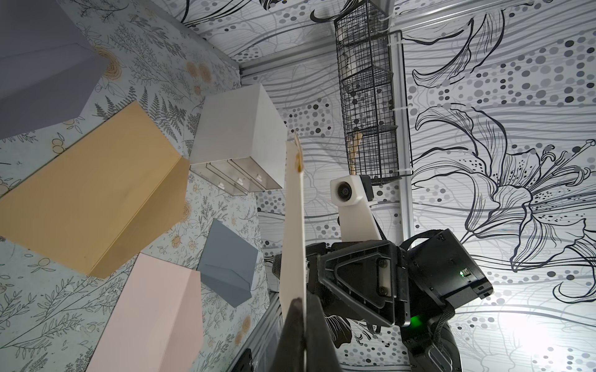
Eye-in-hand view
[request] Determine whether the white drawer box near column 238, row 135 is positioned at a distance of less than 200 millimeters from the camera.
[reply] Nope
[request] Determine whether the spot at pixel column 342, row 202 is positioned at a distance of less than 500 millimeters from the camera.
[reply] Yep
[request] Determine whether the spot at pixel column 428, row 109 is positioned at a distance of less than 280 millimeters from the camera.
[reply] Nope
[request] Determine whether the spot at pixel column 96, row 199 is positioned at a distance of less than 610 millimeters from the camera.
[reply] Yep
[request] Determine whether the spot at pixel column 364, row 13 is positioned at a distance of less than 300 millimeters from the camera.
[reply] Nope
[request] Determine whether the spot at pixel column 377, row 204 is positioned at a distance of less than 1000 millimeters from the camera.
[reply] Yep
